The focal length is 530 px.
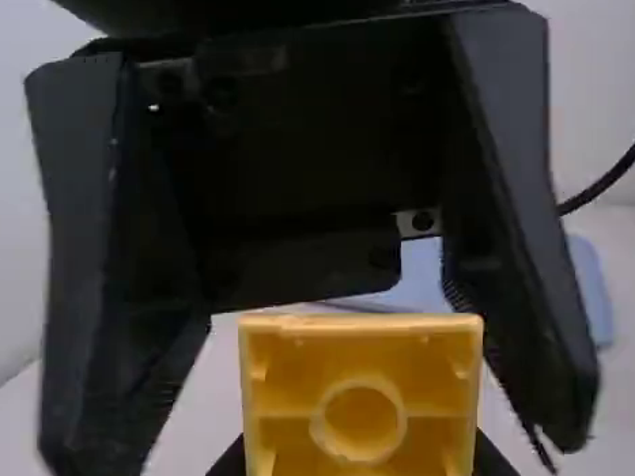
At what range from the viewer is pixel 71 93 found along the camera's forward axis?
99mm

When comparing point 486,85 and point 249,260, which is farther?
point 249,260

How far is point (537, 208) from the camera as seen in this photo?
0.074 meters

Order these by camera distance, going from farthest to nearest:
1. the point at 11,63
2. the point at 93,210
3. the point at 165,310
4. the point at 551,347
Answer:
the point at 11,63 > the point at 165,310 > the point at 93,210 > the point at 551,347

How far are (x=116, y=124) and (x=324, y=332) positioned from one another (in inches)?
2.11

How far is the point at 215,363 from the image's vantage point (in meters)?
0.521

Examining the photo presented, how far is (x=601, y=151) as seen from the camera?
810 millimetres

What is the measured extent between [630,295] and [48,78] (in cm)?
68.4

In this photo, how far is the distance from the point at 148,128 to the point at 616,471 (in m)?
0.437

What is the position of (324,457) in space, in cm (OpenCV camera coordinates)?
(0.1, 3.0, 7.0)

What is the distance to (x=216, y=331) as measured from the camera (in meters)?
0.573

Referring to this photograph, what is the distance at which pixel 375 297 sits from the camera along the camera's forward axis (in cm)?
61.4

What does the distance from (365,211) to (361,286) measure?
2.1 centimetres

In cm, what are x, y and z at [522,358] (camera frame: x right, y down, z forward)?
(3.0, 1.8, 7.5)

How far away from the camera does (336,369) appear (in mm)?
70

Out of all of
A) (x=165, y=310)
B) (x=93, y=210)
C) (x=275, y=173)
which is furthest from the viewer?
(x=275, y=173)

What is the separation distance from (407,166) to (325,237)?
27 mm

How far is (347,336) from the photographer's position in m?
0.069

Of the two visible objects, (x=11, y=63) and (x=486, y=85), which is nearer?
(x=486, y=85)

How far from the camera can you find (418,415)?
0.069 meters

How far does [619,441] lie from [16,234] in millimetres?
569

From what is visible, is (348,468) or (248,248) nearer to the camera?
(348,468)

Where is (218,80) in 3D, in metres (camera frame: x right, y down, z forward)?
(-0.021, -0.033, 0.116)
